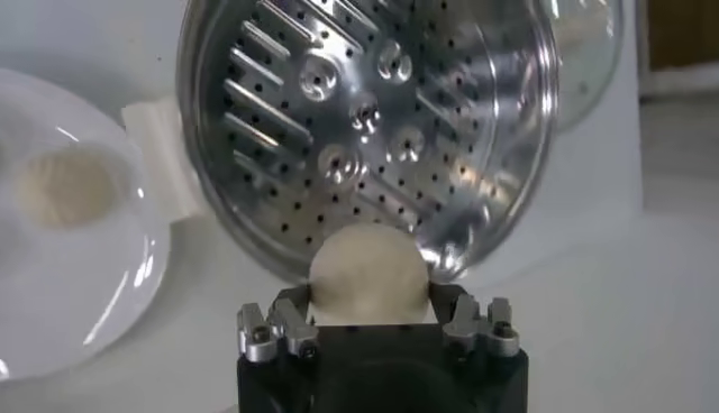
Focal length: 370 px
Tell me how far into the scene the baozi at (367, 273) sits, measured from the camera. Approximately 23.4 centimetres
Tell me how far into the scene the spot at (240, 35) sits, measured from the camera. Approximately 29.0 centimetres
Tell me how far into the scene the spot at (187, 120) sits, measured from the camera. Approximately 22.2 centimetres
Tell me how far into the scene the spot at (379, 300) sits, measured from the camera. Approximately 23.0 centimetres
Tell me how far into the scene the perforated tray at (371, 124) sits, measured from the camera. Approximately 33.3 centimetres
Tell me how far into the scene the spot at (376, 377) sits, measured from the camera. Approximately 12.5 centimetres
